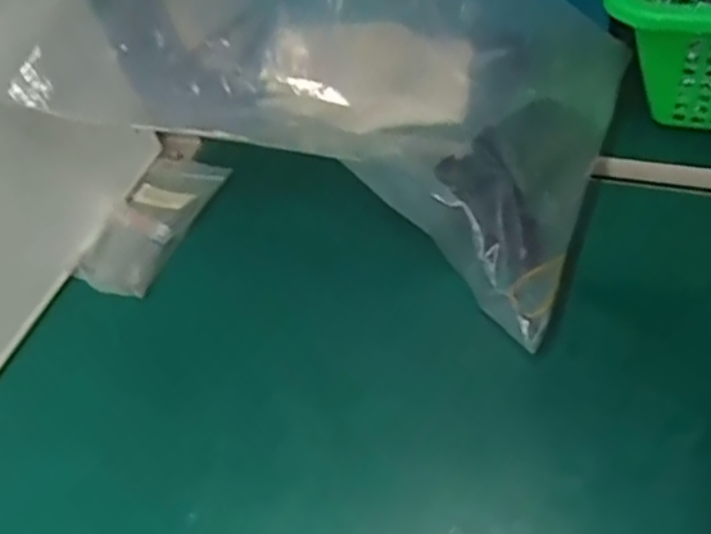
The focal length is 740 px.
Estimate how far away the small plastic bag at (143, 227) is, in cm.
53.4
